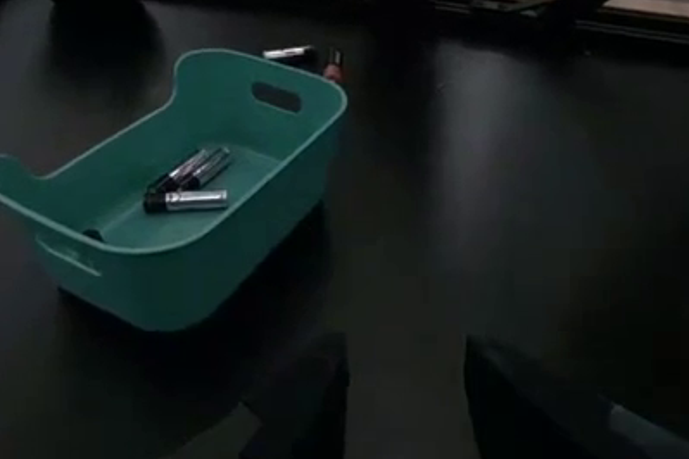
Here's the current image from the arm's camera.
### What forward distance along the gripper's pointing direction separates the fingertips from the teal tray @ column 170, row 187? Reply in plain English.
Measured along the approach axis, the fingertips are short of the teal tray @ column 170, row 187 by 19.4 cm.

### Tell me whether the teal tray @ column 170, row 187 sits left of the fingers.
Yes.

